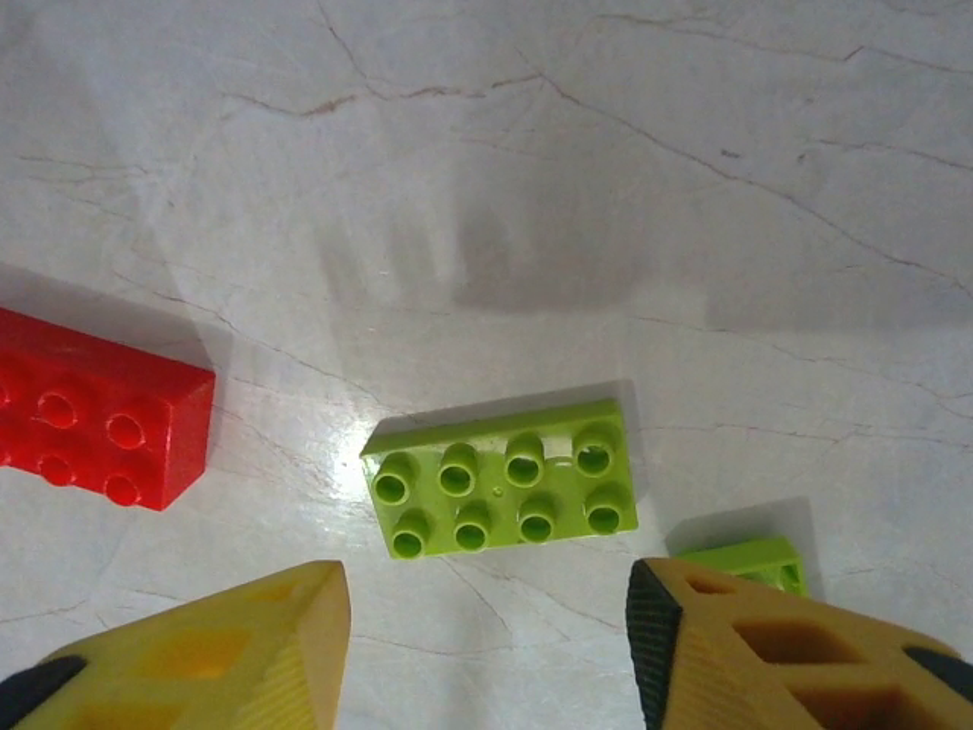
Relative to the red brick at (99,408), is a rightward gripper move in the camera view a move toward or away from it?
away from
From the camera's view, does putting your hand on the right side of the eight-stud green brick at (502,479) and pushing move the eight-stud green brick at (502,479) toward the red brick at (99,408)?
yes
